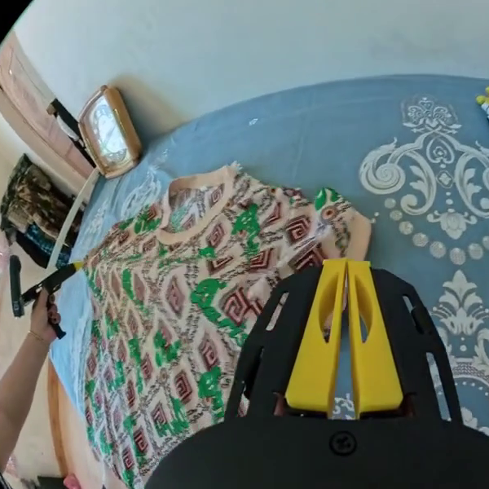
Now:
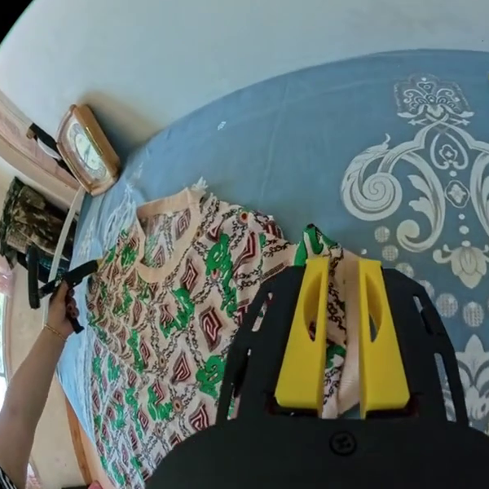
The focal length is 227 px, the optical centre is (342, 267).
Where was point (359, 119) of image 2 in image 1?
[373, 125]
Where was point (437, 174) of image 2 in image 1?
[431, 166]
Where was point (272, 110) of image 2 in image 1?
[301, 113]
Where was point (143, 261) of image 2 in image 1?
[166, 229]
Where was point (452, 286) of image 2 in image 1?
[441, 237]
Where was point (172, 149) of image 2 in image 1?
[202, 138]
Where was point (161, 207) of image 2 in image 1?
[194, 182]
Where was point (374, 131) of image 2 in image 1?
[385, 135]
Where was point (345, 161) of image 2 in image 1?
[362, 154]
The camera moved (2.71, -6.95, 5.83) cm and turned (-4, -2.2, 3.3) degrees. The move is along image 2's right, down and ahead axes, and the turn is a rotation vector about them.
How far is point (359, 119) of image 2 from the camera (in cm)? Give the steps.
In image 1: (373, 125)
Lens distortion: too large to triangulate
Depth ~ 24.4 cm
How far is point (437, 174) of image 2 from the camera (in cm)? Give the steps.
In image 1: (431, 166)
Lens distortion: too large to triangulate
Depth ~ 19.7 cm
